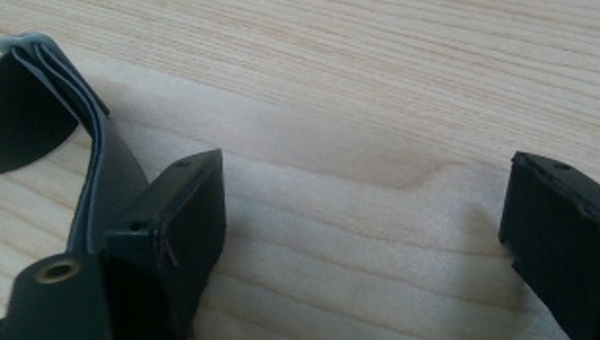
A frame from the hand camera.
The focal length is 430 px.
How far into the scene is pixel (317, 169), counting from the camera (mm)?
I'd say 116 millimetres.
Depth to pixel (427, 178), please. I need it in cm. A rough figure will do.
Estimated at 11 centimetres.
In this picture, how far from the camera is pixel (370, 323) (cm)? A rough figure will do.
I'd say 10 centimetres.
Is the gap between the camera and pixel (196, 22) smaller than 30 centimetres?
yes
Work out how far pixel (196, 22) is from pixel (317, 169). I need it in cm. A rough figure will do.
The distance is about 7 centimetres.
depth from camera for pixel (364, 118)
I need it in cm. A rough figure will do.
12 centimetres from the camera.
